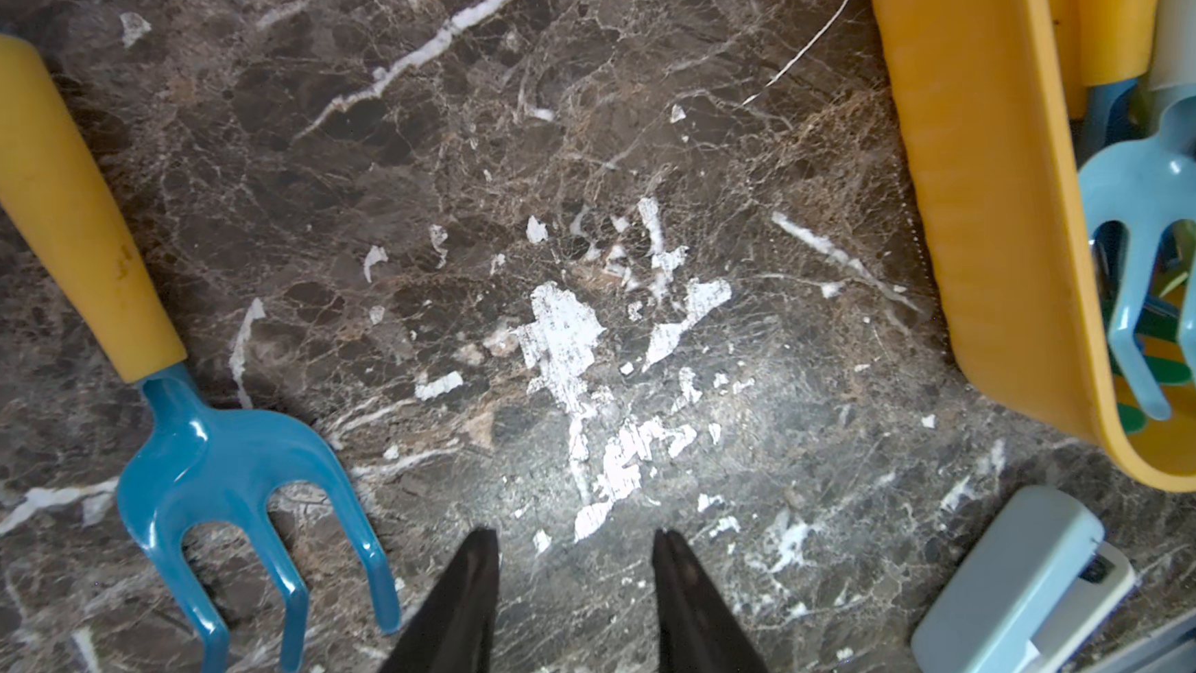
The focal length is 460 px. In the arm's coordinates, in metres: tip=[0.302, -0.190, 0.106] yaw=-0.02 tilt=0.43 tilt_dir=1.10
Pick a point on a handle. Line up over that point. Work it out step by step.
Handle: at (116, 293)
Where the gripper would land: (528, 407)
Gap right in the picture: about -0.130 m
Gap up in the picture: about 0.046 m
Picture right, in the arm's axes = (cos(yaw), sin(yaw)) = (cos(-0.02), sin(-0.02)) = (1.000, -0.020)
Picture up, in the arm's axes = (-sin(yaw), cos(yaw)) = (0.020, 1.000)
Move = gap right * picture right + gap up * picture up = -0.130 * (1.000, -0.020) + 0.046 * (0.020, 1.000) = (-0.129, 0.049) m
New position = tip + move = (0.302, -0.190) + (-0.129, 0.049) = (0.173, -0.141) m
Distance to move = sqrt((-0.129)^2 + 0.049^2) = 0.138 m
Lined up before moving (within 0.02 m)? 0.138 >= 0.02, so no
